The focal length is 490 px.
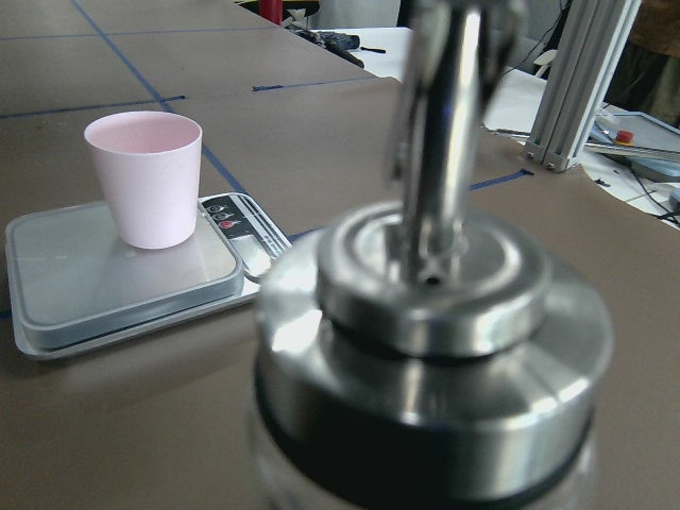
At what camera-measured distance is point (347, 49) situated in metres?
1.47

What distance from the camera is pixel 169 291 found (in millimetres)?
337

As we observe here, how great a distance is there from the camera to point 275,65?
0.92 metres

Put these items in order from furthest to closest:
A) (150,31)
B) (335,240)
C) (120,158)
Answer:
(150,31) > (120,158) > (335,240)

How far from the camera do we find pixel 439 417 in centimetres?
11.8

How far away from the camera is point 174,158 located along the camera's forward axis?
1.063 feet

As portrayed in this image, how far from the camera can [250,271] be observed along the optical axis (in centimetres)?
38.6

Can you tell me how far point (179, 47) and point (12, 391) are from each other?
0.83 metres

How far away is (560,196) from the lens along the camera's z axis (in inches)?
22.96

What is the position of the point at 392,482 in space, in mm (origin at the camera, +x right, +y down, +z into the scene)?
(13, 58, 124)

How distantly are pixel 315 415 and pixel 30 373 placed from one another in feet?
0.90

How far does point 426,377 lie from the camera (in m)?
0.13

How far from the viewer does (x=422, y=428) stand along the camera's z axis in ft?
0.39

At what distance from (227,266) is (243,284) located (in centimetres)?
1.9

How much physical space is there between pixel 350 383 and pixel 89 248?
30.9 centimetres

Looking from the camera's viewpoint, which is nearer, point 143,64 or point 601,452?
point 601,452

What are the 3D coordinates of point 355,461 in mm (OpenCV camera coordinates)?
(4, 53, 126)

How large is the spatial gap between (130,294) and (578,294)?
27.1cm

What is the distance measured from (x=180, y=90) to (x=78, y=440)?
616 millimetres

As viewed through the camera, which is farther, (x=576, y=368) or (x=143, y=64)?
(x=143, y=64)

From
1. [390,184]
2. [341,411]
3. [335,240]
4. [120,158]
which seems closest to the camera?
[341,411]

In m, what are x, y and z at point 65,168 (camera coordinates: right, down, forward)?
(-0.302, -0.093, 0.537)

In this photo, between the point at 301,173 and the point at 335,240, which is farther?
the point at 301,173
